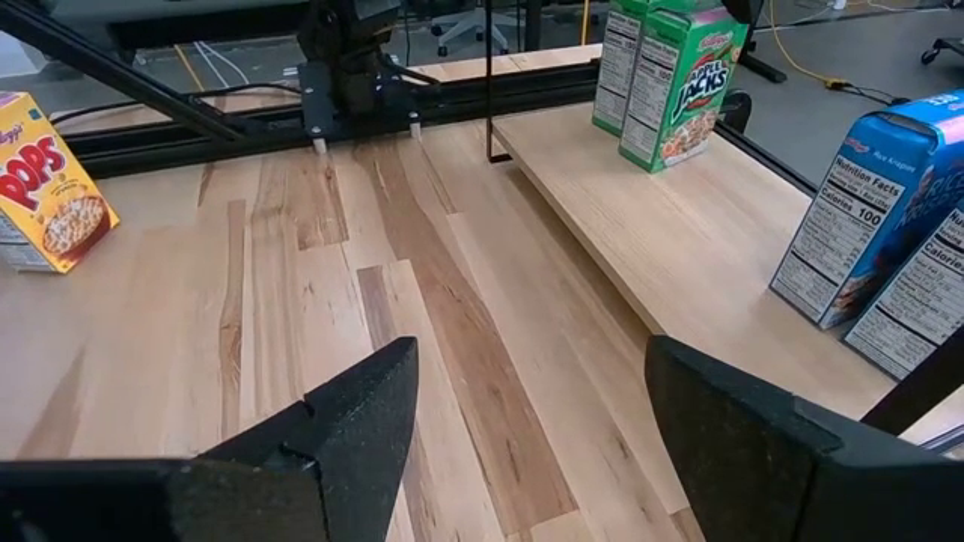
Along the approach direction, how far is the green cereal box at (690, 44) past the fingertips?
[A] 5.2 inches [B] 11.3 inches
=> B
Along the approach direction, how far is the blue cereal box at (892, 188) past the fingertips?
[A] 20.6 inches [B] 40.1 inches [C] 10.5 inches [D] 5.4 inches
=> D
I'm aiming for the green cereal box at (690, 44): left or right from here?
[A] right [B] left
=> A
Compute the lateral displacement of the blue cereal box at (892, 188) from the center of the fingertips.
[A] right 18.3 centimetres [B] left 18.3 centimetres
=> A
